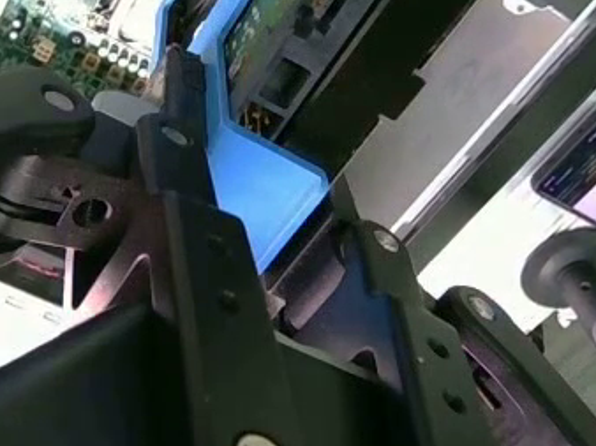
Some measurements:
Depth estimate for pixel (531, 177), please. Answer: 0.555 m.
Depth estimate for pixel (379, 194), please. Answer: 0.404 m.
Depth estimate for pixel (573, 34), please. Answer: 0.313 m.
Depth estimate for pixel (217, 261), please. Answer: 0.086 m.
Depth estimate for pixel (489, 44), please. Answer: 0.388 m.
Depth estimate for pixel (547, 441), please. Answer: 0.107 m.
